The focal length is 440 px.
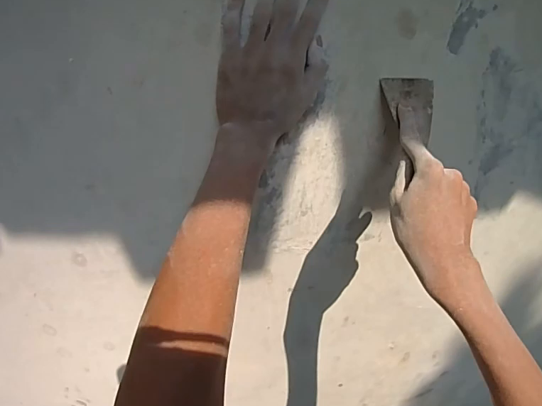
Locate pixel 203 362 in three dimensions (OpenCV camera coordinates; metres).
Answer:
(-0.038, 0.086, 0.225)

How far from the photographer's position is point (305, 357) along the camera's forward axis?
704mm

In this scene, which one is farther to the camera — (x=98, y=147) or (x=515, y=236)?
(x=515, y=236)

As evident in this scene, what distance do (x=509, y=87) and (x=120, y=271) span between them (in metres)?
0.521

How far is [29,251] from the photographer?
0.487 meters

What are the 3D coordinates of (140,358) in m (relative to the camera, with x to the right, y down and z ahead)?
(-0.070, 0.081, 0.213)

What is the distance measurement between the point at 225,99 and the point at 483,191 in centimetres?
36.3

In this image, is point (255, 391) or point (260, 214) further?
point (255, 391)

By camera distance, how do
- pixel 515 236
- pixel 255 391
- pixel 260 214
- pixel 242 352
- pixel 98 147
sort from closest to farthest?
pixel 98 147 < pixel 260 214 < pixel 515 236 < pixel 242 352 < pixel 255 391

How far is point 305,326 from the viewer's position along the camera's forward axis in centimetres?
64.5

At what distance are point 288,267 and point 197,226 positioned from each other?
10.88 inches

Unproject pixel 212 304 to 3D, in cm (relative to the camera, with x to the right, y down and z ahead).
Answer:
(-3.5, 6.0, 25.2)

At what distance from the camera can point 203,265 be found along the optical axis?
0.271 meters

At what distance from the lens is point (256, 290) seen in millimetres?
577

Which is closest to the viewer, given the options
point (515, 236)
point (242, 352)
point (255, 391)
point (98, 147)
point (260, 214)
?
point (98, 147)

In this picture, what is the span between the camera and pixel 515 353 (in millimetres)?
306

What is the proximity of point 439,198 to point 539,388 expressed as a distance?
0.616 ft

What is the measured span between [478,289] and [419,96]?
202 millimetres

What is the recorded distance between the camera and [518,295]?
691mm

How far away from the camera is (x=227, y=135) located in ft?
1.254

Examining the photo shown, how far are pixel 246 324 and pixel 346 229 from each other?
0.693 ft

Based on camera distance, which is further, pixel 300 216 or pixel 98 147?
pixel 300 216

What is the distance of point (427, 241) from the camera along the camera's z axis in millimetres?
338
